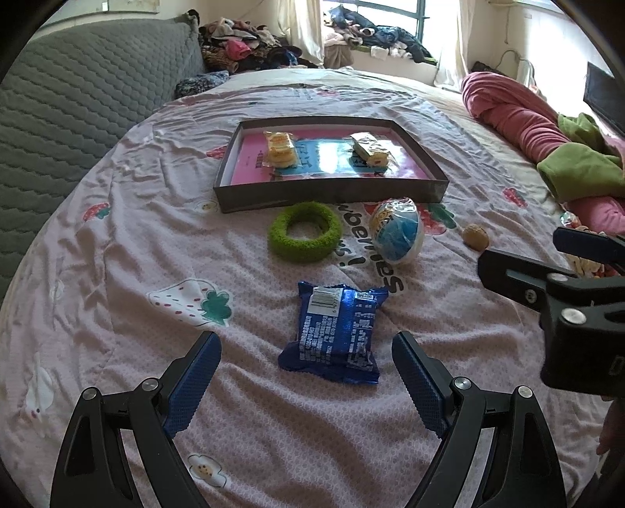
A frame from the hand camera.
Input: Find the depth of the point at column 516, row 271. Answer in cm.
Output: 7.2cm
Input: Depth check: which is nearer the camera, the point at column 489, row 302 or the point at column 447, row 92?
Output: the point at column 489, row 302
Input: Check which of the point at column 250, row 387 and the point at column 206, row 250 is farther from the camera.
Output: the point at column 206, row 250
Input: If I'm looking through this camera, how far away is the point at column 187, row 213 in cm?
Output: 26.4cm
